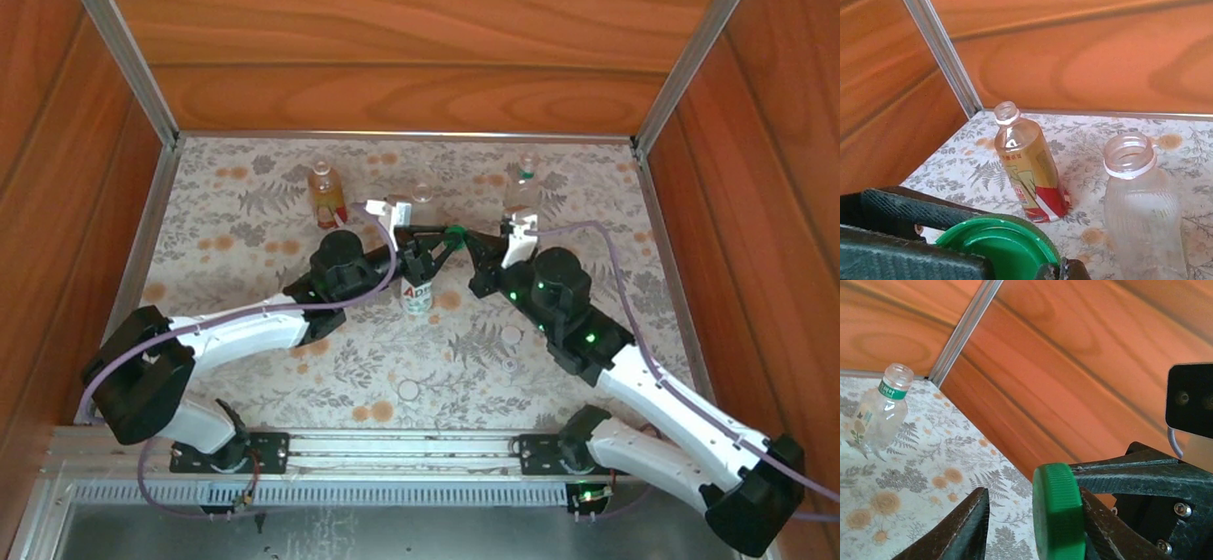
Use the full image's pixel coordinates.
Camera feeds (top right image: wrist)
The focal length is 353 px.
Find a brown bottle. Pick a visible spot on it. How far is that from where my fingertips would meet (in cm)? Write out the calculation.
Where the fingertips would meet: pixel (1059, 279), depth ~ 9.6 cm
Brown bottle: pixel (1028, 171), depth ~ 45.4 cm
Forward = object depth - fingertip depth = 45.4 - 9.6 = 35.8 cm
Right of the fingertips ~ -3.2 cm
Down from the fingertips ~ -1.8 cm
Straight-line distance = sqrt(forward**2 + right**2 + down**2) = sqrt(35.8**2 + (-3.2)**2 + (-1.8)**2) = 36.0 cm
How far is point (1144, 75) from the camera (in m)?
0.639
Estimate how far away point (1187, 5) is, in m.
0.525
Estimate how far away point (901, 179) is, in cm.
82.2
